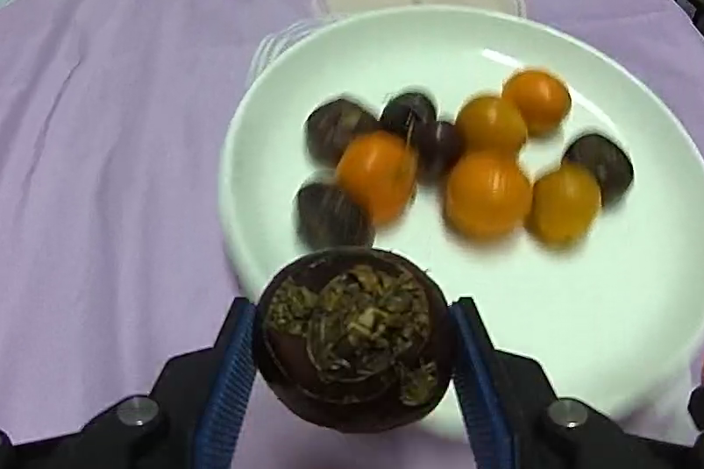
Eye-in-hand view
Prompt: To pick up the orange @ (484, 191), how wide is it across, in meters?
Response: The orange @ (484, 191) measures 0.040 m across.

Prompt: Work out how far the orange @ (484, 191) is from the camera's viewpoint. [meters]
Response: From the viewpoint of this photo, the orange @ (484, 191) is 0.231 m away.

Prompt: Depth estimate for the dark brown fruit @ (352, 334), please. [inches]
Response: The dark brown fruit @ (352, 334) sits 4.1 in from the camera.

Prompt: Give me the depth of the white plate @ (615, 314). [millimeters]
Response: The white plate @ (615, 314) lies at roughly 229 mm from the camera.

